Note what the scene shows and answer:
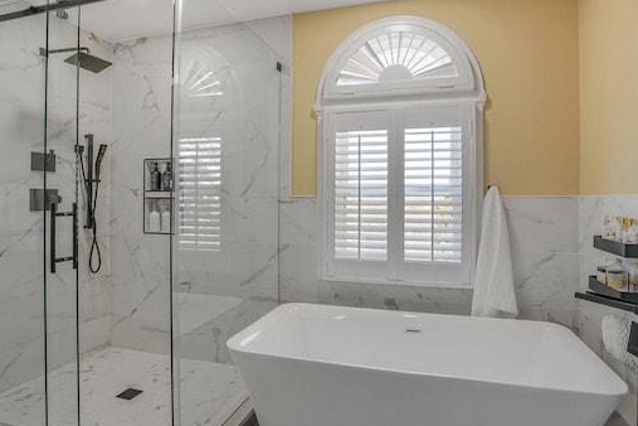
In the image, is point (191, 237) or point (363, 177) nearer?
point (191, 237)

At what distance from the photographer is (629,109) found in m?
1.46

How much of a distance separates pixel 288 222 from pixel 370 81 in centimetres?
107

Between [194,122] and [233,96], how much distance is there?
373 millimetres

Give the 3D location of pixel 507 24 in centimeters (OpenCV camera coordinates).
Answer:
(112, -111, 206)

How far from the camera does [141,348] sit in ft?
9.26

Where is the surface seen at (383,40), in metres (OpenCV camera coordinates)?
(0.41, -1.10, 2.27)

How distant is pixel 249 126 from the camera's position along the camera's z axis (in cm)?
213

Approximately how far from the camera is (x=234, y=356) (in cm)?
157

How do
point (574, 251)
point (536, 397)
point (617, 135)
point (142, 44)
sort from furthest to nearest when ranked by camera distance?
point (142, 44)
point (574, 251)
point (617, 135)
point (536, 397)

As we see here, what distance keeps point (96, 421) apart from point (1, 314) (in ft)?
2.51

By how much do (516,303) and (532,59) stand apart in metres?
1.40

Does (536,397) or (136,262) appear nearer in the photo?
(536,397)

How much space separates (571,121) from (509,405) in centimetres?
159

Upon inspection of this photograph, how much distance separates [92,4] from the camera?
200 cm

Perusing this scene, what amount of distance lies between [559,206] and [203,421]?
7.23ft

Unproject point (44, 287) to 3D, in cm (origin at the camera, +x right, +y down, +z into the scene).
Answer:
(-142, 39, 200)

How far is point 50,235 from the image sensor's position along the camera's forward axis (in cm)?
203

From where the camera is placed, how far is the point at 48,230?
6.65 ft

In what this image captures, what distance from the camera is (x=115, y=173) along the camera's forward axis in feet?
9.40

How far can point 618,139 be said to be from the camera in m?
1.56

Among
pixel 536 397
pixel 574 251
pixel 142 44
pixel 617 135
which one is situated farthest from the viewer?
pixel 142 44

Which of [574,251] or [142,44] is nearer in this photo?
[574,251]
